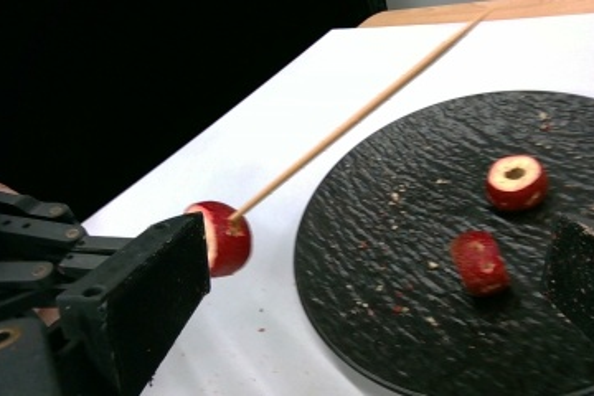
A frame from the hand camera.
The 3D distance between the black plate located at (434, 342) and the strawberry slice located at (476, 256) comes to 4cm.
In reality, the strawberry slice located at (476, 256) is 2cm wide.
By my estimate, the black plate is 16cm from the camera.
In real life, the strawberry slice located at (476, 256) is about 3cm long.
